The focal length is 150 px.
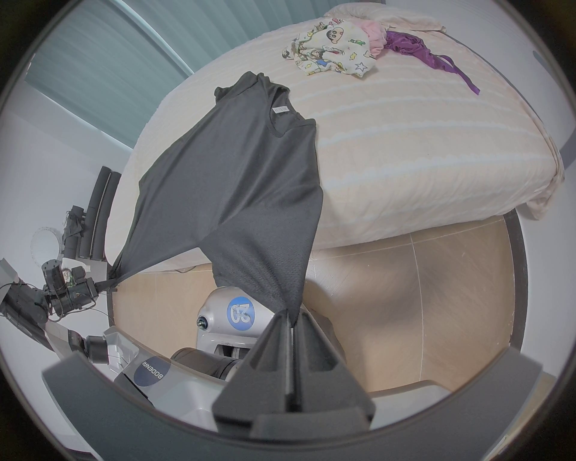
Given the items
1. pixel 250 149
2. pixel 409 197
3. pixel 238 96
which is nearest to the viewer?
pixel 409 197

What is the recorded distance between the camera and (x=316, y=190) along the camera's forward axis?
20.1cm

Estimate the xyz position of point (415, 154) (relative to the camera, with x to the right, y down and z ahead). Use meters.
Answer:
(0.194, -0.115, 0.179)

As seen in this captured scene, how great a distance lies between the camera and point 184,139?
0.393 m

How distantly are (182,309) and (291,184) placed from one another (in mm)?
1056

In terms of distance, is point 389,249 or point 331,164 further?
point 389,249

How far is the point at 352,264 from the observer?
0.574 meters

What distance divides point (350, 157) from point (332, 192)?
63 millimetres

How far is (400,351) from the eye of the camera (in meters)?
0.413

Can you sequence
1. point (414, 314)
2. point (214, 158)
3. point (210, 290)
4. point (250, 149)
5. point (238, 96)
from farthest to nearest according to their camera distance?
1. point (210, 290)
2. point (414, 314)
3. point (238, 96)
4. point (214, 158)
5. point (250, 149)

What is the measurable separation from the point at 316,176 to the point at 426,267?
59.5 cm

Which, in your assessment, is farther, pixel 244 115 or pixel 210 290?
pixel 210 290

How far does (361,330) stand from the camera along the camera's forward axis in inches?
19.38

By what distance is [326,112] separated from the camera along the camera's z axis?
0.804ft

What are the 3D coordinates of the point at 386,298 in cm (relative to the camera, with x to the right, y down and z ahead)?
(36.9, 25.4, 49.2)

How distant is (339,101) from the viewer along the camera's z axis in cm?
24.3

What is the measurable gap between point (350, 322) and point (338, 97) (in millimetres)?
688

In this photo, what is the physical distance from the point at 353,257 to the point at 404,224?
1.124 ft

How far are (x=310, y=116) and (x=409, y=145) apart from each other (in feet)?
0.604

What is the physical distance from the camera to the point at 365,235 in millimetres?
290

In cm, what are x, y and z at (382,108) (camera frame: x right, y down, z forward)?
(17.3, -22.3, 20.9)

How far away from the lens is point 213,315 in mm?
416
